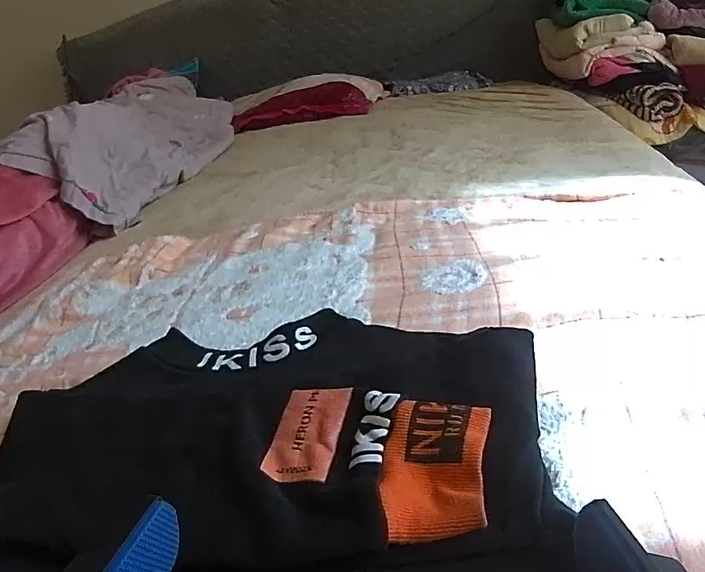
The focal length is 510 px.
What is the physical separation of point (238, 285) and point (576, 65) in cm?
143.2

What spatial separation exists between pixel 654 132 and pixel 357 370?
1387 mm

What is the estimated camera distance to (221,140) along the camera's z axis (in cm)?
134.8

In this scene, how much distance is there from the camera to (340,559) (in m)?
0.205

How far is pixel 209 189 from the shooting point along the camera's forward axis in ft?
3.123

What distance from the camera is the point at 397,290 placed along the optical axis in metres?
0.451

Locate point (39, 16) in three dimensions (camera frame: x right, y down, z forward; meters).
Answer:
(-1.596, -1.457, 1.980)

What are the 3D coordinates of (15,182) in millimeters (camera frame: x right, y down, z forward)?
(-606, -210, 762)

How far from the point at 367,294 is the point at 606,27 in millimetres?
1443

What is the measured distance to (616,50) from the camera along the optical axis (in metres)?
1.299

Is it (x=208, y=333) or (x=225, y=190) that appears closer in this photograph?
(x=208, y=333)

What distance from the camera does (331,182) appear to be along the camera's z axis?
82.2 cm

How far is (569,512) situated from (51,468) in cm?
30.3

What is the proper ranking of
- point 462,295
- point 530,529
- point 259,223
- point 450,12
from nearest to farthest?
point 530,529
point 462,295
point 259,223
point 450,12

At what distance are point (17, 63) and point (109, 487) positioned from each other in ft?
9.264

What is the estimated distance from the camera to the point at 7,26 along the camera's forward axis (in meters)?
2.003

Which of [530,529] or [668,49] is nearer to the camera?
[530,529]

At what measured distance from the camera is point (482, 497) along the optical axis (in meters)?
0.220

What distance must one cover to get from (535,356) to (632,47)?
4.733ft

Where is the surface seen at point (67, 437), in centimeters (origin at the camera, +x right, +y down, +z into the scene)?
(-19.7, 9.6, 29.7)

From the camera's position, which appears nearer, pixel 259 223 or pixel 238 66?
pixel 259 223

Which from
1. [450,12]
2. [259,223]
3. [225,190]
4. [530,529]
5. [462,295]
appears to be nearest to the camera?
[530,529]

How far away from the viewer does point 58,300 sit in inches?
23.54
